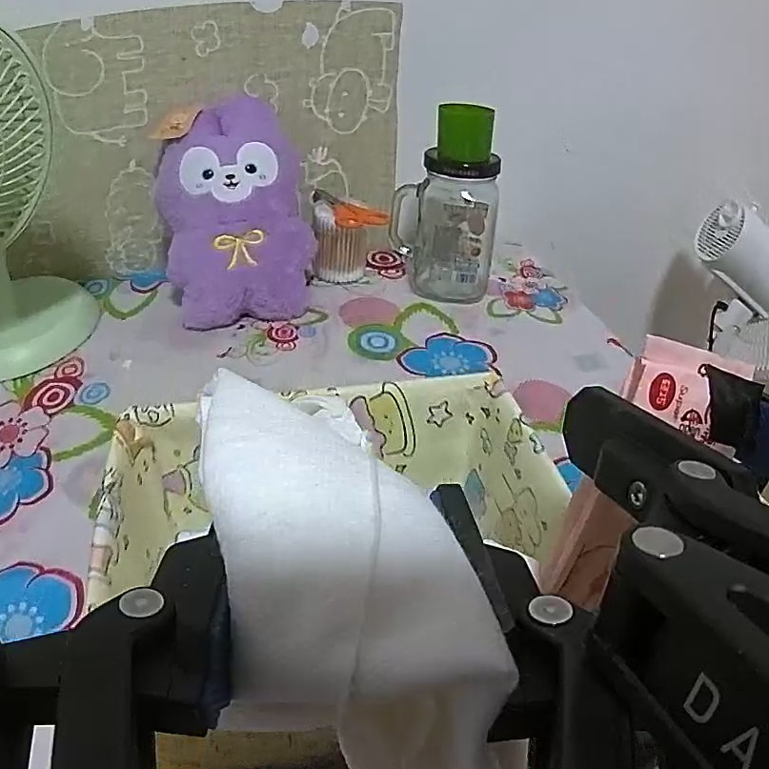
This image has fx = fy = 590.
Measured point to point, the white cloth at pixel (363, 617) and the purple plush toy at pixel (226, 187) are 478 millimetres apart.
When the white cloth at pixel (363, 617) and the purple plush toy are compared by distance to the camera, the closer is the white cloth.
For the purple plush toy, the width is 123 millimetres.
